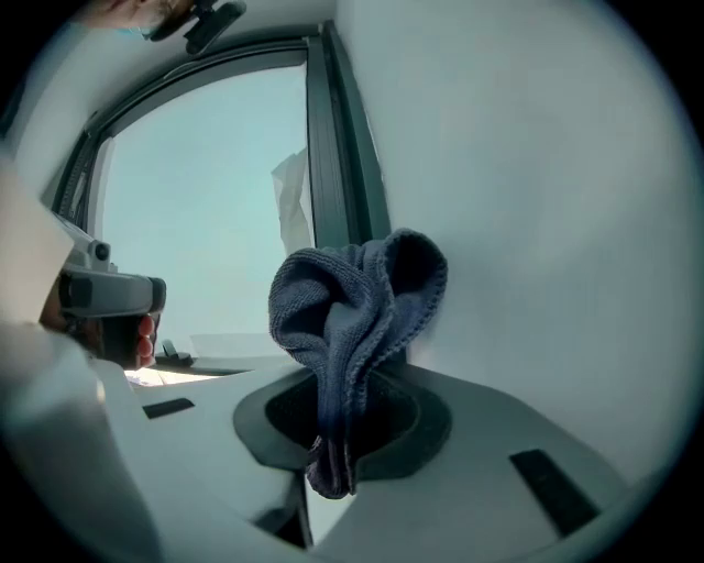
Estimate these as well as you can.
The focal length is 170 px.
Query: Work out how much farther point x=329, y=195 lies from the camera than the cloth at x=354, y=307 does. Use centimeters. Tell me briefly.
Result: About 7.1cm further away.
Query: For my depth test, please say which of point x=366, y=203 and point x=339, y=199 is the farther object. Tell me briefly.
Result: The farther one is point x=339, y=199.
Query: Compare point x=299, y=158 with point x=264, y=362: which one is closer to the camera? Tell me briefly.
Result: It's point x=299, y=158.
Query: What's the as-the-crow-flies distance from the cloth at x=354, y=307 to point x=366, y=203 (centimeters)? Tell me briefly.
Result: About 9.6cm, straight-line.
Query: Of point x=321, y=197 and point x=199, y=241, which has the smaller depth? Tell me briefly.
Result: Going with point x=321, y=197.
